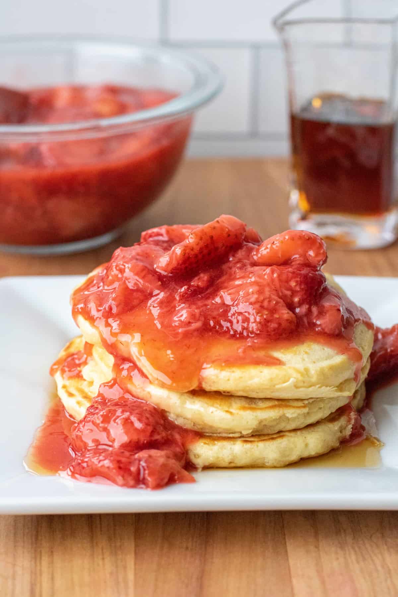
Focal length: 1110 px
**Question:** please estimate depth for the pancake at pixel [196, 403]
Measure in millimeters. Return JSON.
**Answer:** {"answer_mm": 360}

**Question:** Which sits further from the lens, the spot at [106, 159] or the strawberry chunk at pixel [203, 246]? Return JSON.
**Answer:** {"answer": "spot at [106, 159]"}

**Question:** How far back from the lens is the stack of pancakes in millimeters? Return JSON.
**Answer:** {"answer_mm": 362}

